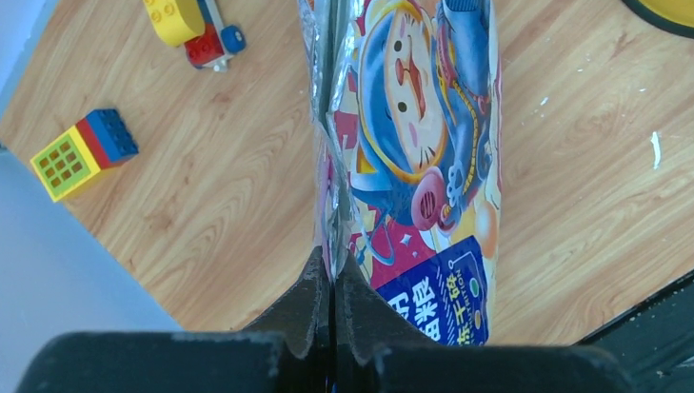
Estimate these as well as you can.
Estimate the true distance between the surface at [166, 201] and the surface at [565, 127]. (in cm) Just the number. 46.5
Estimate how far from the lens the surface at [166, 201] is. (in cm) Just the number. 52.6
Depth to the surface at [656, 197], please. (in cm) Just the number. 38.5
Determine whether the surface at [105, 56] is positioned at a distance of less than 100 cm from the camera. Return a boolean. true
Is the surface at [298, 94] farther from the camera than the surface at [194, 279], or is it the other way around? surface at [194, 279]
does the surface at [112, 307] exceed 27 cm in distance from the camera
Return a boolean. true
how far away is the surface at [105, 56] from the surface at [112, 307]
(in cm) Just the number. 33.8
